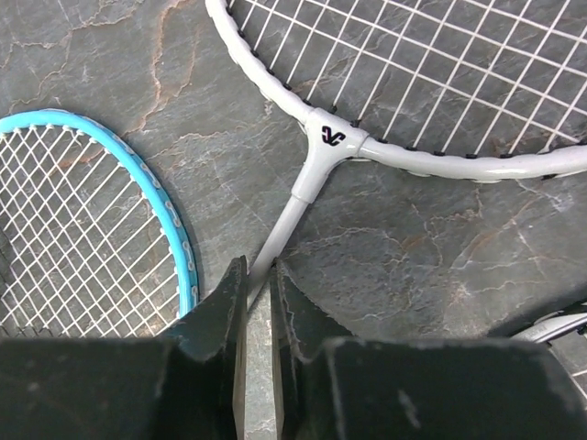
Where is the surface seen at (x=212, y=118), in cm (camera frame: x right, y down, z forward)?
(-3.3, -4.1, 15.8)

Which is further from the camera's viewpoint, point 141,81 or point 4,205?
point 4,205

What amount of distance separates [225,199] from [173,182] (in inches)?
0.99

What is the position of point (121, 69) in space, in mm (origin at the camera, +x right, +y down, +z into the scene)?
(-76, -66, 169)

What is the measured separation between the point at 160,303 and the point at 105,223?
0.150 feet

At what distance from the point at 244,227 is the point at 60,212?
0.097 m

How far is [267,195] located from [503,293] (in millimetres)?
87

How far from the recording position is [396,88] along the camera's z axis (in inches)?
5.35

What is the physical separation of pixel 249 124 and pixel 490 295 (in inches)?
4.09

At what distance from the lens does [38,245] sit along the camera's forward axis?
0.189 metres

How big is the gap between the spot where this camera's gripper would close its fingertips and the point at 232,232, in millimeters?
21

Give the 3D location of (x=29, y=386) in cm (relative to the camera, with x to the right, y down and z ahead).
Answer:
(-2.1, 1.3, 3.0)

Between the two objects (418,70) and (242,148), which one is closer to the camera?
(418,70)

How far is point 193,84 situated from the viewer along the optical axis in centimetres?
15.9

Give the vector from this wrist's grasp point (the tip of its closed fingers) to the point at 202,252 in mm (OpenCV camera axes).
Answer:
(-26, -4, 16)

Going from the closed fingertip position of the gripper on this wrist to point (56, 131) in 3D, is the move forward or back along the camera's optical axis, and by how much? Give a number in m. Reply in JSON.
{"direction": "forward", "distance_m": 0.031}

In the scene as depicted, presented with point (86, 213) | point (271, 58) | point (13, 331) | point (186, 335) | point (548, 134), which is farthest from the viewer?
point (13, 331)

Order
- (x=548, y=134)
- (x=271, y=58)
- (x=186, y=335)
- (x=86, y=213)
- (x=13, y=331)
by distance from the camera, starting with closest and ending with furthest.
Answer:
(x=186, y=335)
(x=548, y=134)
(x=271, y=58)
(x=86, y=213)
(x=13, y=331)

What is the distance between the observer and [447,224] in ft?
0.444

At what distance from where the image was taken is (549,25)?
0.122 metres

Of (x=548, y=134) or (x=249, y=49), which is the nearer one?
(x=548, y=134)

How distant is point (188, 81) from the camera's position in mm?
160

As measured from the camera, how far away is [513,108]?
127mm

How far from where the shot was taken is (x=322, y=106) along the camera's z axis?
14.4 centimetres

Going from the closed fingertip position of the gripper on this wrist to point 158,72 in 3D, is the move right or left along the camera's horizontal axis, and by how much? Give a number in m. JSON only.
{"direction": "left", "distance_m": 0.045}

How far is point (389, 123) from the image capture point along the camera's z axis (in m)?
0.138

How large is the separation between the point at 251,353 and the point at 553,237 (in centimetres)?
10.0
